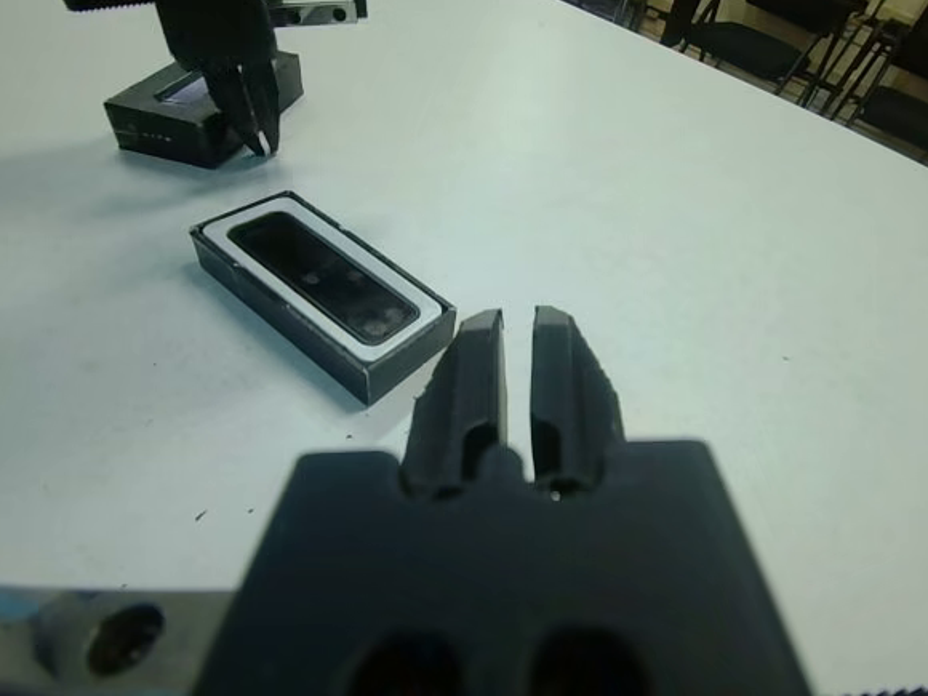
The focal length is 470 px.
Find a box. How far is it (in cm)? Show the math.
Location: (228, 250)
Opposite edges: (280, 332), (360, 238)
Size in pixels = √((360 - 280)² + (332 - 238)²) = 123 px
True size ≈ 5.3 cm
Distance from the camera = focal length · true size / size in pixels = 470 · 5.3 / 123 = 20.3 cm
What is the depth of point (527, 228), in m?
0.280
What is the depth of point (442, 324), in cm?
19.4
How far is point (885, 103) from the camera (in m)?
1.901
